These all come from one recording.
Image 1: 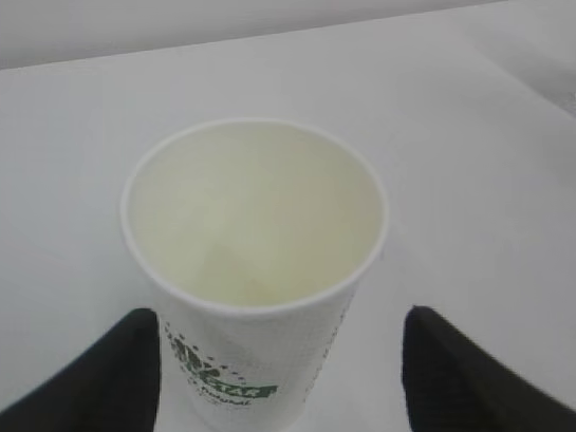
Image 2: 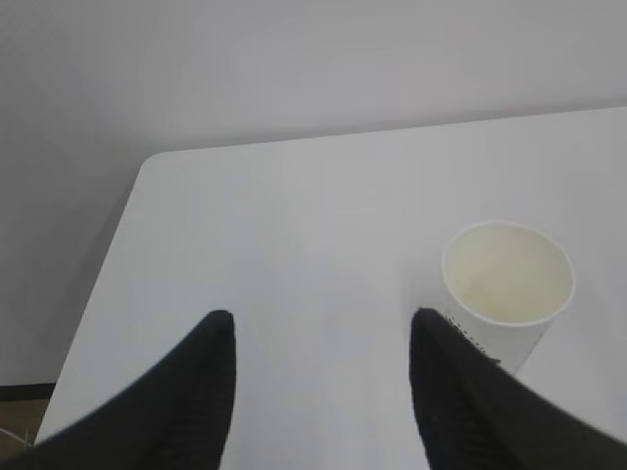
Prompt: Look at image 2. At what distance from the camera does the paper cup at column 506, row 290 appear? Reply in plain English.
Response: Measured from the camera, the paper cup at column 506, row 290 is 39.6 centimetres away.

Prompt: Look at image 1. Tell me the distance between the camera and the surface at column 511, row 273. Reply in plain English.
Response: The range from the camera to the surface at column 511, row 273 is 30.2 centimetres.

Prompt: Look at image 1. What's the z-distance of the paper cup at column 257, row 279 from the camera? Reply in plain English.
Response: The z-distance from the camera to the paper cup at column 257, row 279 is 25.7 centimetres.

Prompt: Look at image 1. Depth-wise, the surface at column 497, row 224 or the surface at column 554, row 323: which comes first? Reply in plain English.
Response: Comparing how far the surface at column 497, row 224 and the surface at column 554, row 323 are from the camera, the nearer is the surface at column 554, row 323.

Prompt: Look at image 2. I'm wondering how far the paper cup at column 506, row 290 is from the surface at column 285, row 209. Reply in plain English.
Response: The surface at column 285, row 209 and the paper cup at column 506, row 290 are 25.8 centimetres apart.

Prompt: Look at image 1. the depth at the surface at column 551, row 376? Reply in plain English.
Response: As far as I can tell, the surface at column 551, row 376 is 25.6 centimetres from the camera.

